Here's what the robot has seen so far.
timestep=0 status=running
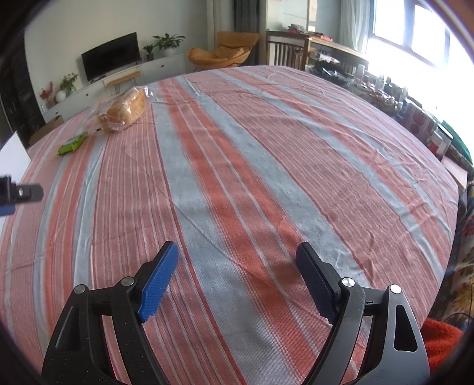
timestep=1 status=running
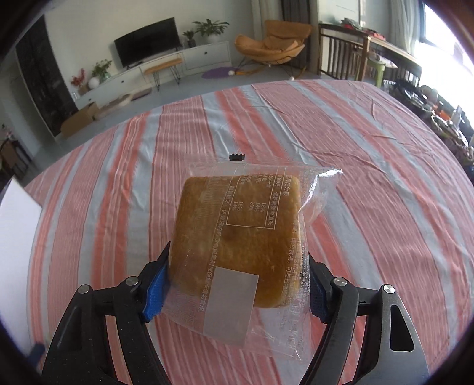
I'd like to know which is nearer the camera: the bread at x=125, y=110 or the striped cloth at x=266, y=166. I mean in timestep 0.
the striped cloth

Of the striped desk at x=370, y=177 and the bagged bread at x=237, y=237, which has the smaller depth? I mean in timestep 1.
the bagged bread

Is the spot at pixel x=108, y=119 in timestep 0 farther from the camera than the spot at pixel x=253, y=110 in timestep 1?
no

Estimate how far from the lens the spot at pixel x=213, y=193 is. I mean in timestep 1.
99 millimeters

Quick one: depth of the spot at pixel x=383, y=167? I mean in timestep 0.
179 millimeters

